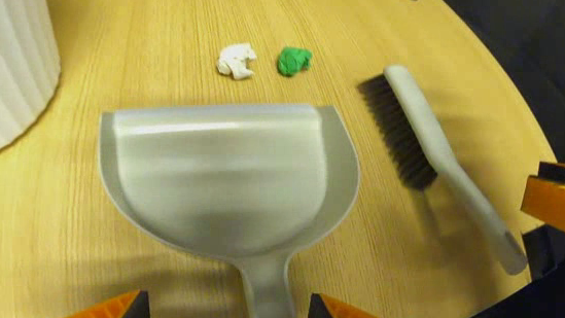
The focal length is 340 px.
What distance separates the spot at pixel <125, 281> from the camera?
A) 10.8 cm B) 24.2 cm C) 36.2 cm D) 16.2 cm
D
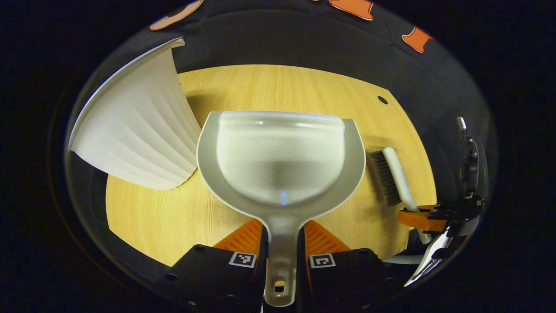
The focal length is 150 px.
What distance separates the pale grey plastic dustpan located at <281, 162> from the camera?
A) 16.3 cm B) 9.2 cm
A
